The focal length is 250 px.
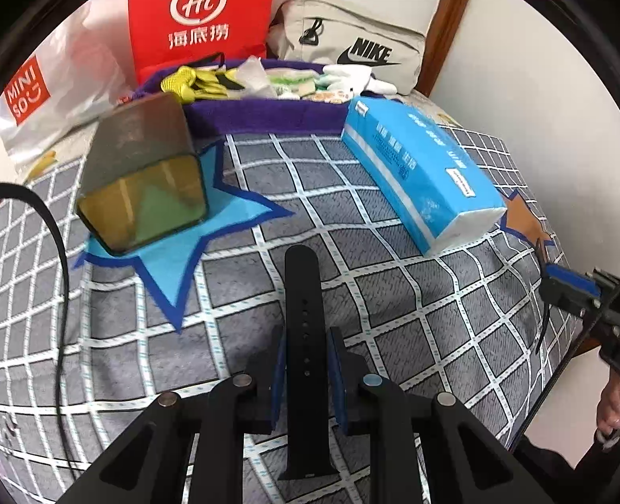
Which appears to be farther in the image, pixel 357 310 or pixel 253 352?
pixel 357 310

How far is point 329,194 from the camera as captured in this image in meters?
0.19

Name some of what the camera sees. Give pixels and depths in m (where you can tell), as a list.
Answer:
- black cable (62,250)
- purple cloth tray (266,112): 0.208 m

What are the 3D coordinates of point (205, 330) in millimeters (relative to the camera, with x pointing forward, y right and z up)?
(118, -56, -42)

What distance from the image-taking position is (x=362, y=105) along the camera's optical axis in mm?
193

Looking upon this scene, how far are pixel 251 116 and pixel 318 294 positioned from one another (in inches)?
7.19

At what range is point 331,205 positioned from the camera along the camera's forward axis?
18.7 cm

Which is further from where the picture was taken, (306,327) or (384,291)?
(384,291)

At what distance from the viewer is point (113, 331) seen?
0.10m

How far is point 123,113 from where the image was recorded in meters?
0.13

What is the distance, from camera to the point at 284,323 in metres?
0.13

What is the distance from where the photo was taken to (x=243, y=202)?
6.78 inches

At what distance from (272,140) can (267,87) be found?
0.06m

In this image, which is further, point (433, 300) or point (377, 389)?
point (433, 300)

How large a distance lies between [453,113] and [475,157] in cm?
37.8

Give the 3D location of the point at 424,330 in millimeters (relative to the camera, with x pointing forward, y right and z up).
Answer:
(142, 75, -50)

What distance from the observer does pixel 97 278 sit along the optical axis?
116 millimetres
